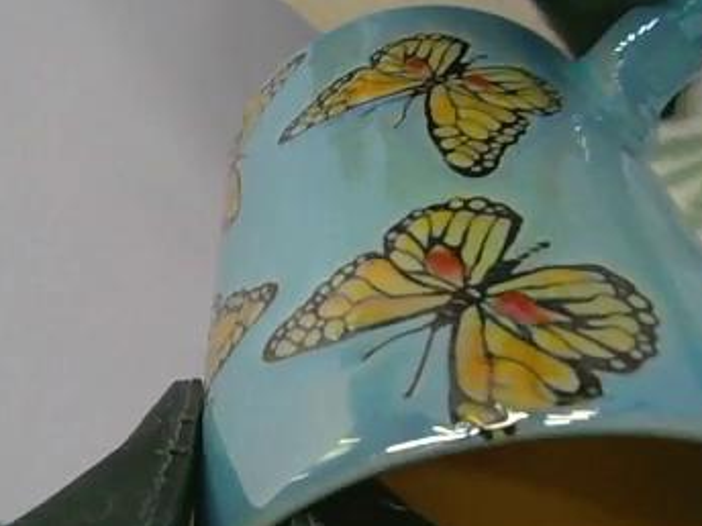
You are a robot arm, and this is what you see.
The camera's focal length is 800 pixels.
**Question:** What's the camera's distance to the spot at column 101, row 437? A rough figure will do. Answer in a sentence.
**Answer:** The distance from the camera to the spot at column 101, row 437 is 65 centimeters.

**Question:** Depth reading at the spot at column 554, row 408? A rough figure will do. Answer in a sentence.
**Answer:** The spot at column 554, row 408 has a depth from the camera of 8 centimeters.

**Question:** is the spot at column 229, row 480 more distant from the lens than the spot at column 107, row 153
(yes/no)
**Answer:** No.

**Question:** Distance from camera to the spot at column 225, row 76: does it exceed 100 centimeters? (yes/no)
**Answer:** No.

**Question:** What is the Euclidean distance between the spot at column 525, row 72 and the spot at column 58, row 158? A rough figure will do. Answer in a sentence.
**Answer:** The distance of the spot at column 525, row 72 from the spot at column 58, row 158 is about 56 centimeters.

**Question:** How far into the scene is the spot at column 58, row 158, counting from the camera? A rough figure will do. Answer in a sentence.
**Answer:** Relative to the camera, the spot at column 58, row 158 sits at a depth of 62 centimeters.

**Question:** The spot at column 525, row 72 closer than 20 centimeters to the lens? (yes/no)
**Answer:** Yes.

